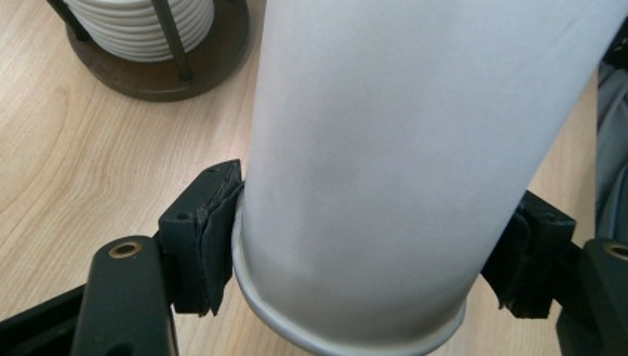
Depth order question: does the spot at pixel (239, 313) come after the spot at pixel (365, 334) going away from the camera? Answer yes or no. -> Yes.
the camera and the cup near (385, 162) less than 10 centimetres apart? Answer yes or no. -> Yes.
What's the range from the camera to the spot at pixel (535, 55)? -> I'd estimate 3.8 centimetres.
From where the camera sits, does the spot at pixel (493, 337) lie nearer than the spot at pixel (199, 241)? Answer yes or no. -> No.
